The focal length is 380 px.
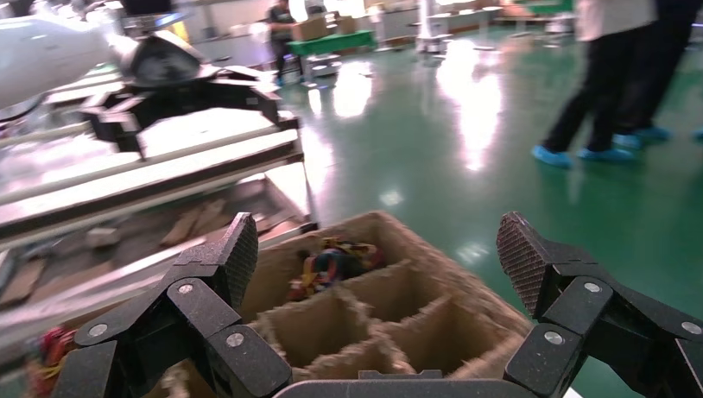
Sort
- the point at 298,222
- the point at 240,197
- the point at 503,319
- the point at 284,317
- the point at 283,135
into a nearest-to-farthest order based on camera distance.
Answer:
the point at 503,319 → the point at 284,317 → the point at 283,135 → the point at 298,222 → the point at 240,197

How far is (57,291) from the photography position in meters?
1.286

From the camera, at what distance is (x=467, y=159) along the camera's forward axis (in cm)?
296.2

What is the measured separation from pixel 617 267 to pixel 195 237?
1.922m

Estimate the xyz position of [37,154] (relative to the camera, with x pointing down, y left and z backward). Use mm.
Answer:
(-159, 1108, -1317)

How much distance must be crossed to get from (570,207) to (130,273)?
229.9 cm

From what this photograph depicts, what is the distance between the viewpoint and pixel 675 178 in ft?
7.881

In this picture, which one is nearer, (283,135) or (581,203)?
(283,135)

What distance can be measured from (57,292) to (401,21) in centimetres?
682.4

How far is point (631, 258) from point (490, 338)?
1.956 m

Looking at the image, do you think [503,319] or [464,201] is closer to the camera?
[503,319]

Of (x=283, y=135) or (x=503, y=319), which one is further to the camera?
(x=283, y=135)

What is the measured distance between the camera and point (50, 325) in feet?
3.624

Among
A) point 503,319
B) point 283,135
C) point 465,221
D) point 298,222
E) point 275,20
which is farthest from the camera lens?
point 275,20

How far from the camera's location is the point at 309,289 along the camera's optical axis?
420 mm

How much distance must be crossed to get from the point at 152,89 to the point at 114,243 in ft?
4.829

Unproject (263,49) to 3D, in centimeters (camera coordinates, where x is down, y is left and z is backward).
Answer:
(-243.2, 142.7, -613.7)

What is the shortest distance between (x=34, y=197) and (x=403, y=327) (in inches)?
44.62

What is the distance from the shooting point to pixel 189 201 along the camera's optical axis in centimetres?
178.4

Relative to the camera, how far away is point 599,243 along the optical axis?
6.376 feet

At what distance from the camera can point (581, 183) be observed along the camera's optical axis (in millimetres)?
2477

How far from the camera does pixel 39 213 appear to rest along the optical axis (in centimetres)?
94.5

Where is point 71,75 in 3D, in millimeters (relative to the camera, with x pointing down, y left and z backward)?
(-171, 387, -517)
